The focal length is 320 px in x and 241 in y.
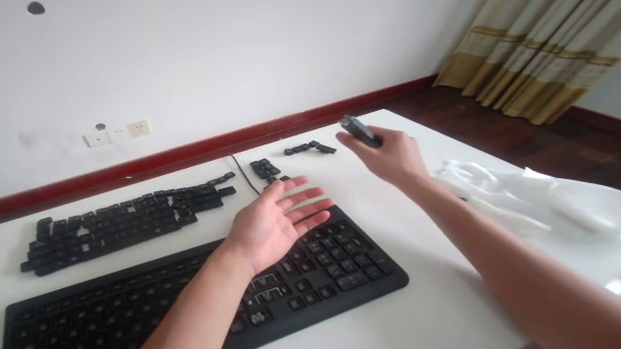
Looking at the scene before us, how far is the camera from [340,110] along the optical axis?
215.6cm

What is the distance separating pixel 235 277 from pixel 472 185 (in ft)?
1.335

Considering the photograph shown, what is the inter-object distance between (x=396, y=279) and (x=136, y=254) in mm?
309

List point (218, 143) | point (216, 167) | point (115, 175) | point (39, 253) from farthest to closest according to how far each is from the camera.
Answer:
point (218, 143)
point (115, 175)
point (216, 167)
point (39, 253)

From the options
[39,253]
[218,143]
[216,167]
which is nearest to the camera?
[39,253]

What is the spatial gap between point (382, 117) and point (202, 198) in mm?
459

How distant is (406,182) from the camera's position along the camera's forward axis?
1.440 ft

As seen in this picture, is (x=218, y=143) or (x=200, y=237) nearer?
(x=200, y=237)

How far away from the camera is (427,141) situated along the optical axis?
2.181 feet

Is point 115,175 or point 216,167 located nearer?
point 216,167

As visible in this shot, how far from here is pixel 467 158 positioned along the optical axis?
2.079ft

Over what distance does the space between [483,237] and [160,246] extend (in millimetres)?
362

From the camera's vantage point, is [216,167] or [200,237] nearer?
[200,237]

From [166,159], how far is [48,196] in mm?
517

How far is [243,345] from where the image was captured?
311 millimetres

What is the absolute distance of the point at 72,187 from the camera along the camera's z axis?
1127mm

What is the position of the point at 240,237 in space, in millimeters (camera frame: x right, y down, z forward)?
(-76, 89, 338)

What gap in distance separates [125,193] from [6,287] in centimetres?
20.9

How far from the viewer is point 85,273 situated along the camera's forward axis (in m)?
0.335

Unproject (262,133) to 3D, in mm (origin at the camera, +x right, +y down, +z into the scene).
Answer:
(-266, -294, 1704)

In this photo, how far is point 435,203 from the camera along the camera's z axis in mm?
420

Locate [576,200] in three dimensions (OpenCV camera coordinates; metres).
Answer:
(0.337, 0.042, 0.537)

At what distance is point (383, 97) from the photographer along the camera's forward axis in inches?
92.64
